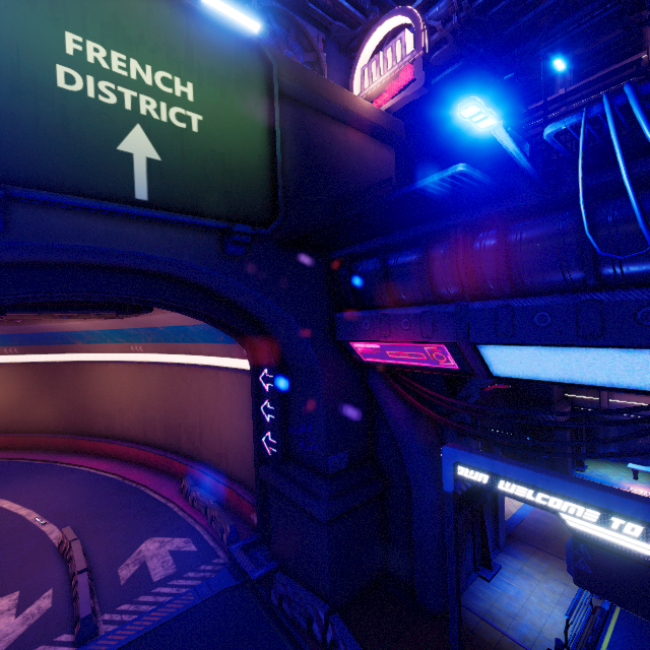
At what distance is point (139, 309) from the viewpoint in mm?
12992

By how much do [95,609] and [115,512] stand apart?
7.28 meters

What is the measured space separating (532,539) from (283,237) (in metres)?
16.7

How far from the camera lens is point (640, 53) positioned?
21406 mm

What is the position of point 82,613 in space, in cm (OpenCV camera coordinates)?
(-807, 963, 1083)

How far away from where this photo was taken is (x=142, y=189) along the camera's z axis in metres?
7.54

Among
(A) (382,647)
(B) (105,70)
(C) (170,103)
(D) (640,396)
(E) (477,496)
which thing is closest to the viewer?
(B) (105,70)

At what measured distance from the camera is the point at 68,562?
14.2 metres

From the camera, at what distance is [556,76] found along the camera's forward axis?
2570cm

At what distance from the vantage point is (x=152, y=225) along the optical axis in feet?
27.1

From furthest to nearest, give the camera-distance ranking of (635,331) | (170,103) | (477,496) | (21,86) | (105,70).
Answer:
(477,496) → (170,103) → (105,70) → (21,86) → (635,331)

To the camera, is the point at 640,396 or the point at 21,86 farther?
the point at 640,396

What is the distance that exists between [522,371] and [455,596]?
17.0ft

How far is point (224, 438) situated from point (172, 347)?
7.30 metres

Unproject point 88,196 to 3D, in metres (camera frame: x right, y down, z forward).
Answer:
(-5.01, -2.73, 6.89)

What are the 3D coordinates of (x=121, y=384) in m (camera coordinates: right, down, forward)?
(-16.36, 4.77, 26.11)

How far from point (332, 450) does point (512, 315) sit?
769 cm

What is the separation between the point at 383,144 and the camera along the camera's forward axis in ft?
45.7

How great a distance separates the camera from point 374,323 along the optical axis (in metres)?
10.3

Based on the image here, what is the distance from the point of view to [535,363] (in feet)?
24.1

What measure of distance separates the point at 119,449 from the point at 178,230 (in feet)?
79.4

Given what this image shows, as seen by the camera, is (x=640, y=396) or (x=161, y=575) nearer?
(x=161, y=575)

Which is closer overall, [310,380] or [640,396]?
[310,380]
